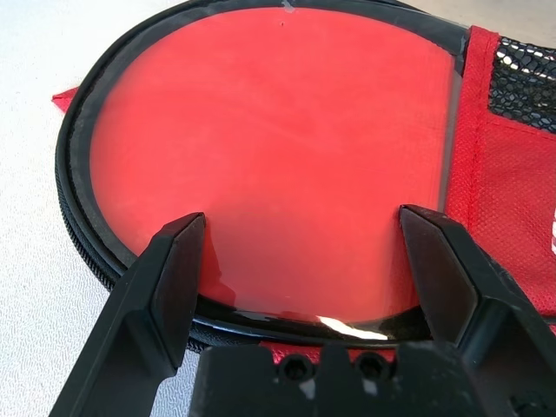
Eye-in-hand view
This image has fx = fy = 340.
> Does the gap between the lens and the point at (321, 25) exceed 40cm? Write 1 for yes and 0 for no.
0
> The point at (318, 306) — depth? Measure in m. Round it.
0.11m
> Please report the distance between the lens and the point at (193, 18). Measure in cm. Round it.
18cm
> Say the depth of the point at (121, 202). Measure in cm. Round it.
13cm
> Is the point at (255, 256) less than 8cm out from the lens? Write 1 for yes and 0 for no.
0
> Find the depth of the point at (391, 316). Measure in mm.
111mm
